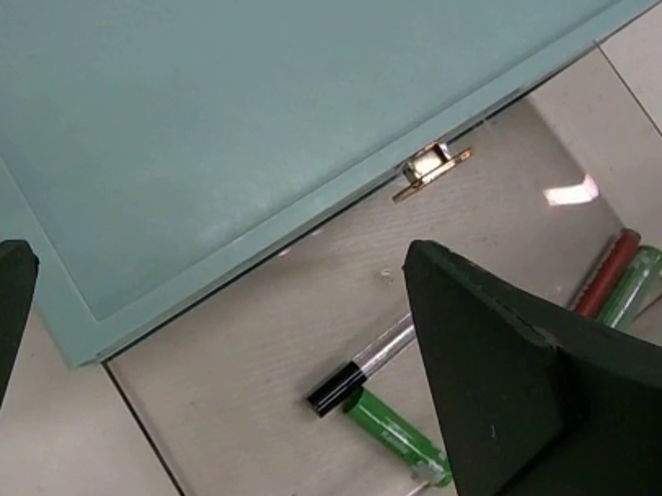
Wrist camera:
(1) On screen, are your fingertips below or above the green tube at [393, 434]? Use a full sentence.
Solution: In the photo, the fingertips are above the green tube at [393, 434].
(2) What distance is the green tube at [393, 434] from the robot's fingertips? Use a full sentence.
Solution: From the end effector fingertips to the green tube at [393, 434] it is 245 mm.
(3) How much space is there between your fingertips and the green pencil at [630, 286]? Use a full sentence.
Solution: The green pencil at [630, 286] lies roughly 342 mm from the fingertips.
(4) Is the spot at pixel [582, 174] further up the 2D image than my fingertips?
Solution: Yes.
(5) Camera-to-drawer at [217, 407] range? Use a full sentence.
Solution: The drawer at [217, 407] sits 354 mm from the camera.
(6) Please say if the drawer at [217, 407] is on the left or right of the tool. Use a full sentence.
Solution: Compared with the jaws, the drawer at [217, 407] is off to the left.
